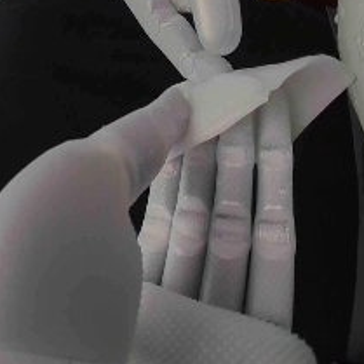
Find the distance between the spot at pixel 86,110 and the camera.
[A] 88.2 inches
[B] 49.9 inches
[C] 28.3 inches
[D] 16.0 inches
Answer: C
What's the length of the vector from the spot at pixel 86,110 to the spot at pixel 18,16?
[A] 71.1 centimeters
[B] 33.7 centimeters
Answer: A
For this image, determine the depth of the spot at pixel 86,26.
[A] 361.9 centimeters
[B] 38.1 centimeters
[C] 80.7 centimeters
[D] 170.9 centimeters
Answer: C
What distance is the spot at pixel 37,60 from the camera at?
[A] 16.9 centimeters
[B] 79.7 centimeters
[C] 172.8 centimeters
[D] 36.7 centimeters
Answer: B
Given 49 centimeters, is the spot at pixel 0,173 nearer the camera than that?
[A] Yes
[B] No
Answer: B
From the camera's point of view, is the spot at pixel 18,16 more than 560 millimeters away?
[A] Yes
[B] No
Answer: A
